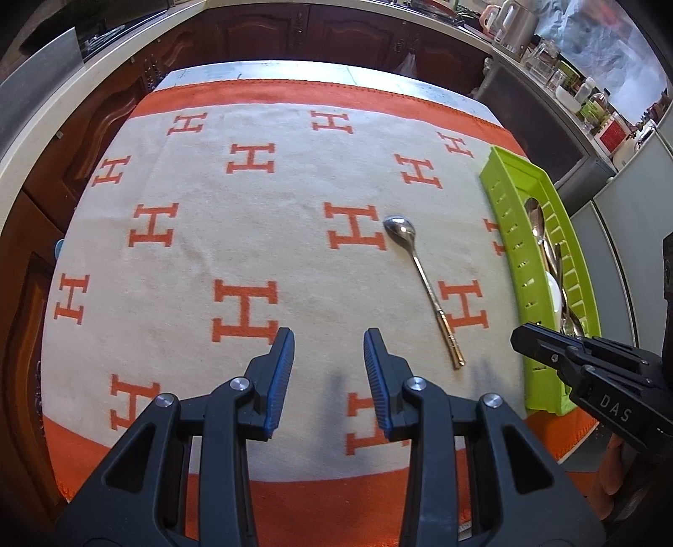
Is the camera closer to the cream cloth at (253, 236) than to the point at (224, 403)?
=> no
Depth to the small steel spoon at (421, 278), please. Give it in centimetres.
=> about 20.1 centimetres
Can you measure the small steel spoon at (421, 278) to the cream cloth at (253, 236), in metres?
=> about 0.138 metres
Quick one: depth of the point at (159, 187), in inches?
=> about 7.9 inches
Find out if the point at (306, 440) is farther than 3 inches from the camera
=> yes
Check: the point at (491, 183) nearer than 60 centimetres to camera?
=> yes
